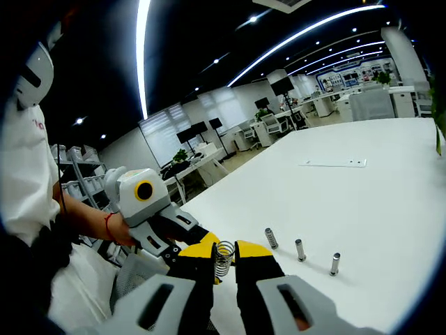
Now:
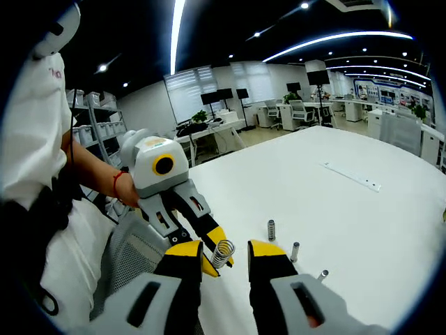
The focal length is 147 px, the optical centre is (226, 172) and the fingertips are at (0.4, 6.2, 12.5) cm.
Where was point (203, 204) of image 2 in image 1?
[190, 218]
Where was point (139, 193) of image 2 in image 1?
[128, 223]
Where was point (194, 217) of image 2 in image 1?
[184, 232]
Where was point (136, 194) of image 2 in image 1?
[126, 224]
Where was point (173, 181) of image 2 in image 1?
[157, 206]
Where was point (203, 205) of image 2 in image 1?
[191, 219]
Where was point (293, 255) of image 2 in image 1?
[300, 252]
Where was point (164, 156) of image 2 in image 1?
[142, 182]
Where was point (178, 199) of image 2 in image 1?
[165, 221]
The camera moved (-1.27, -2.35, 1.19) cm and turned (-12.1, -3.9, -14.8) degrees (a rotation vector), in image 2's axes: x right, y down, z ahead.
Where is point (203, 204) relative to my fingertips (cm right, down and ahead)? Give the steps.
Same point in image 1: (190, 218)
Lens distortion: too large to triangulate
Depth by eye ≈ 19.0 cm
Right of the camera = (x - centre x) · depth / focal length = (203 - 226) · 19.0 / 147 = -3.0 cm
Down from the camera = (y - centre y) · depth / focal length = (204 - 172) · 19.0 / 147 = 4.1 cm
Offset = (right, down, depth) - fingertips = (-3.0, 4.1, 19.0) - (0.4, 6.2, 12.5) = (-3.4, -2.1, 6.5) cm
Would closing now pinch that exact spot? no
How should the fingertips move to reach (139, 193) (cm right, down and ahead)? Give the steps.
Same point in image 1: (128, 223)
Lens distortion: too large to triangulate
Depth by eye ≈ 16.3 cm
Right of the camera ≈ -11.0 cm
Down from the camera ≈ 2.6 cm
Offset = (right, down, depth) - fingertips = (-11.0, 2.6, 16.3) - (0.4, 6.2, 12.5) = (-11.4, -3.6, 3.8) cm
Would closing now pinch that exact spot? no
